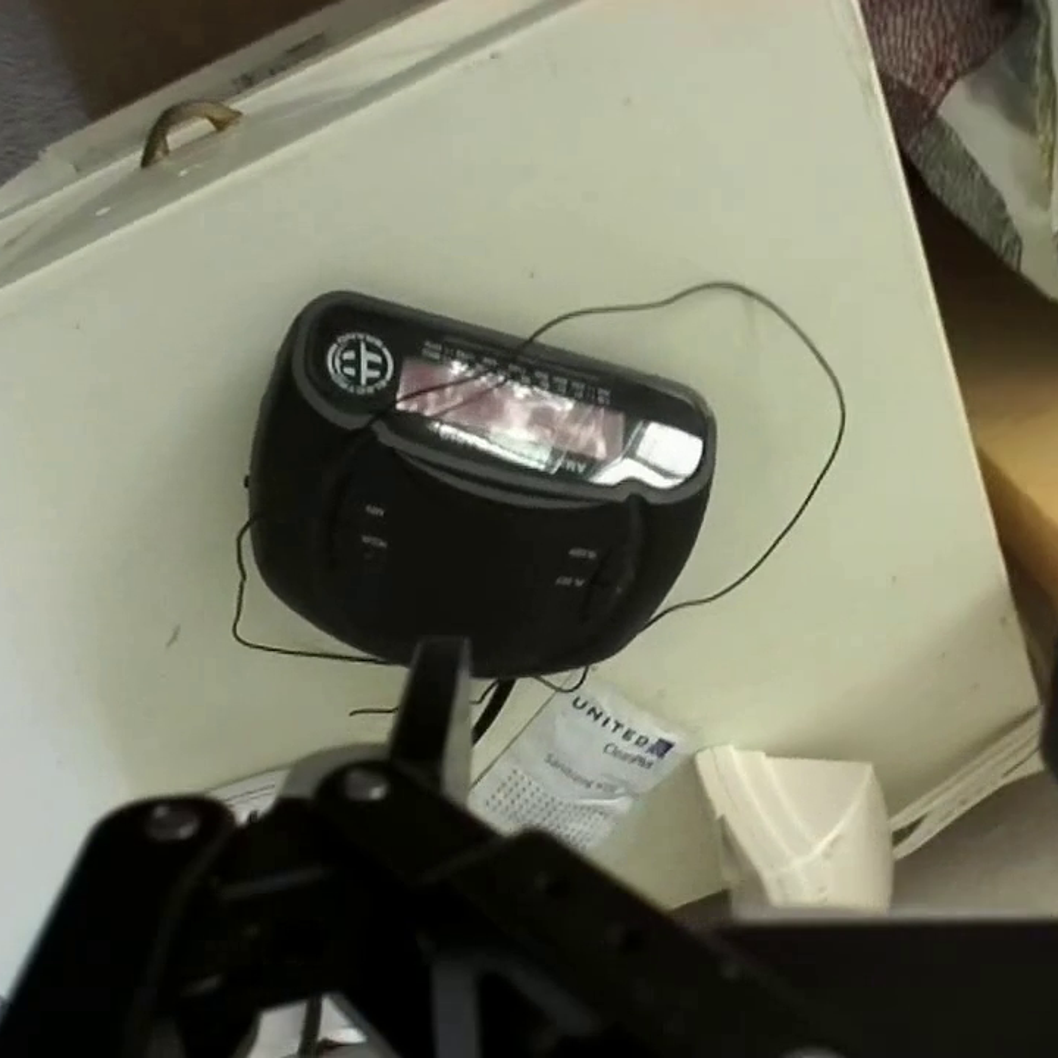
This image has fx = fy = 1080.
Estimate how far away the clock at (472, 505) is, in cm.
33.1
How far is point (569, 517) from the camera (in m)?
0.320
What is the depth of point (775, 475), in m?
0.377
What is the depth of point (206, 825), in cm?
10.6
